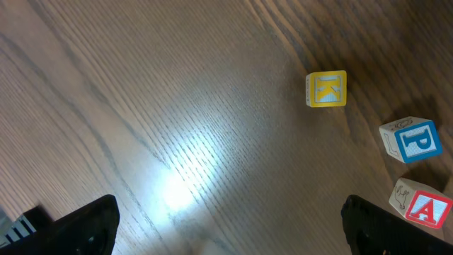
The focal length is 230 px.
> Swinging the camera left or right: which one points it more at the yellow cube at pixel (324,82)?
right
> To slide the wooden cube at pixel (419,202) to the horizontal centre of the photo, which way should it move, right or left?
left
> With a gradient filter shading the lower part of the frame, which of the blue-faced cube at pixel (409,137) or the yellow cube at pixel (324,82) receives heavier shading?
the blue-faced cube
> If a push sent the yellow cube at pixel (324,82) sliding away from the wooden cube at pixel (419,202), which direction would it head from the camera's viewpoint, left or right?
left
> The blue-faced cube at pixel (409,137) would vanish from the frame earliest under a pan in which direction, right or left?
left
